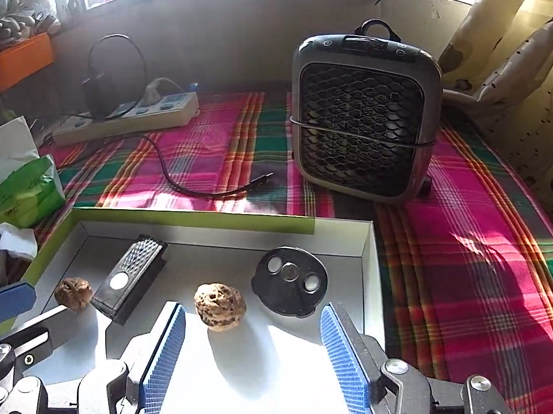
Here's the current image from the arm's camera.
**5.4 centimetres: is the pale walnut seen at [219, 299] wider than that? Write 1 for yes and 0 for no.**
0

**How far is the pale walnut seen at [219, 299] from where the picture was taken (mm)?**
159

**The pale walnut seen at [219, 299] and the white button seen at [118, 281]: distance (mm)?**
73

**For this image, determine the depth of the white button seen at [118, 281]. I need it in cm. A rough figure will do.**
18

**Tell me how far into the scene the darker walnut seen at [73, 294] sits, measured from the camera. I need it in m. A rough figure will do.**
0.18

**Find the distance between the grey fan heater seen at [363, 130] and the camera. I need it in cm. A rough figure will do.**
20

